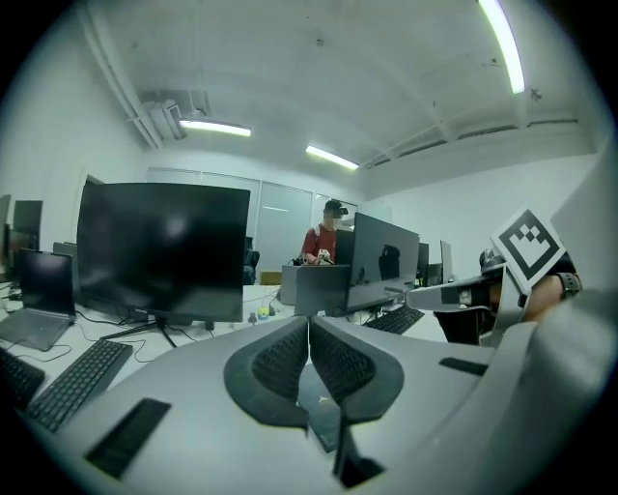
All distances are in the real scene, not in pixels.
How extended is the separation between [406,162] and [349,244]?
3781 millimetres

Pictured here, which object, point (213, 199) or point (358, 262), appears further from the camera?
point (358, 262)

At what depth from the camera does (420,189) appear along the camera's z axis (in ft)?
9.21

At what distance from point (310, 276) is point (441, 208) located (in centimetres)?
339.0

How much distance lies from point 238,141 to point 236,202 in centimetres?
353.7

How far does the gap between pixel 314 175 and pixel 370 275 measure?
355.5 cm

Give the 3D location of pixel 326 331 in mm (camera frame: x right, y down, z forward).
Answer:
(12, 58, 87)

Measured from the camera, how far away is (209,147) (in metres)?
2.50

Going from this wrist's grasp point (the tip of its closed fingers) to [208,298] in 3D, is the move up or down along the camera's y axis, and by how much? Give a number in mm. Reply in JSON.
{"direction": "down", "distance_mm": 96}

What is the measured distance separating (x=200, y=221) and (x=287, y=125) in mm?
3578

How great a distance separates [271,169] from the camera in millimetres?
3117

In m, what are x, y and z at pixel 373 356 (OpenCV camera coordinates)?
(0.030, 0.052, 0.054)

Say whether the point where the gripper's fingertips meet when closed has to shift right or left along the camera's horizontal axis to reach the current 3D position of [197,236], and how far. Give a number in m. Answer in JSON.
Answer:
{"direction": "left", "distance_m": 0.291}

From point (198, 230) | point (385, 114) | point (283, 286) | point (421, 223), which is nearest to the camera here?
point (198, 230)

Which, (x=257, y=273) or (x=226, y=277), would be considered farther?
(x=257, y=273)

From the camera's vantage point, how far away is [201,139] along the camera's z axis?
7.889 ft

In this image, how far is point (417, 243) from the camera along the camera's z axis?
32.06 inches

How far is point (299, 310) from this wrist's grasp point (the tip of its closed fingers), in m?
0.53

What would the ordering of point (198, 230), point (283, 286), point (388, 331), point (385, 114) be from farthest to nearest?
point (385, 114) → point (283, 286) → point (388, 331) → point (198, 230)

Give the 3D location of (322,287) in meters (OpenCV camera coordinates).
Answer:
(0.061, 0.194, 0.617)

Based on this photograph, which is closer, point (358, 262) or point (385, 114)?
point (358, 262)

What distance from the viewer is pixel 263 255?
3.02 metres

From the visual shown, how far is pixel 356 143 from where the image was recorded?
3.20 m

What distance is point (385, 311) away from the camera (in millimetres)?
685

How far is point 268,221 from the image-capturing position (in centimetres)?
308.6

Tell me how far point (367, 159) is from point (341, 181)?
104.8 cm

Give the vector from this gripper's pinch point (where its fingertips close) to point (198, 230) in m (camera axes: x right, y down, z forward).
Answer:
(-0.289, -0.085, 0.215)
